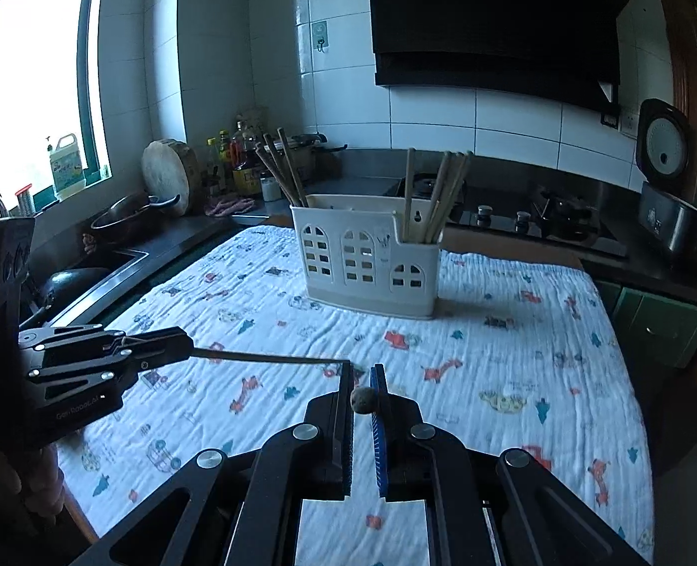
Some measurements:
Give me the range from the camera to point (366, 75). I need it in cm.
102 centimeters
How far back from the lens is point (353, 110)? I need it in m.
1.12 meters
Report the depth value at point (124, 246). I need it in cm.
82 centimeters
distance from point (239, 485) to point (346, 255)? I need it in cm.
34 centimeters
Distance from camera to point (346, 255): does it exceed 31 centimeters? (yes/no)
yes
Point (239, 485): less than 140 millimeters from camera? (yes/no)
yes
